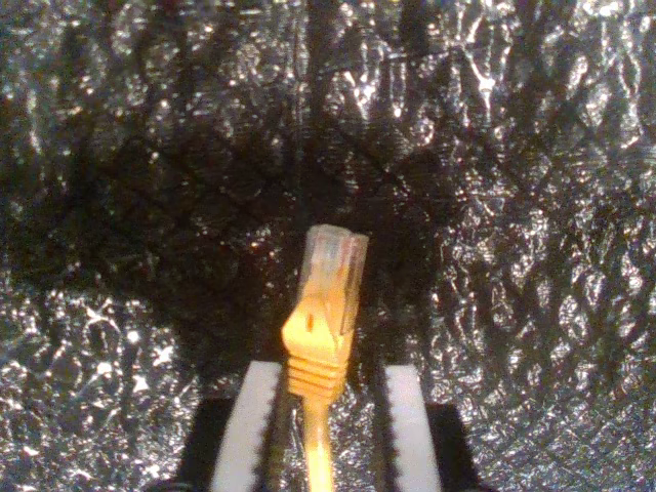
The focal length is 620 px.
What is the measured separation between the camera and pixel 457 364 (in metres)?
0.154

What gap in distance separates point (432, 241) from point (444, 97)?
0.031 m

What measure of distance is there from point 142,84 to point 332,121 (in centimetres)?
3.5

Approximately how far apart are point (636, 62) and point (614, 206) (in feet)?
0.104

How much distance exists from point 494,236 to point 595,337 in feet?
0.140

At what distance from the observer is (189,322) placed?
135 millimetres

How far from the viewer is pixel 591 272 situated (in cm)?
14.8

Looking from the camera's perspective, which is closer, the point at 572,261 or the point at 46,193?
the point at 46,193

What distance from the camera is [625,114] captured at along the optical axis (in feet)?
0.435

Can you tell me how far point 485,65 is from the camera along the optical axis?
0.122 metres

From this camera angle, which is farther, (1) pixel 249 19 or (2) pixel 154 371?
(2) pixel 154 371

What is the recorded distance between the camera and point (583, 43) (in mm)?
124

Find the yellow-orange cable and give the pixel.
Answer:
(321, 347)

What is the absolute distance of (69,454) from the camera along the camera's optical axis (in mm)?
142

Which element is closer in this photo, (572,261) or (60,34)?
(60,34)

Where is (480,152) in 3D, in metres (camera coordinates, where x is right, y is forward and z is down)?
(0.030, 0.130, -0.019)

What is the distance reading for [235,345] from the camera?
0.140m

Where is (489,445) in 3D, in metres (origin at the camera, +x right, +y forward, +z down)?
(0.041, 0.168, 0.054)
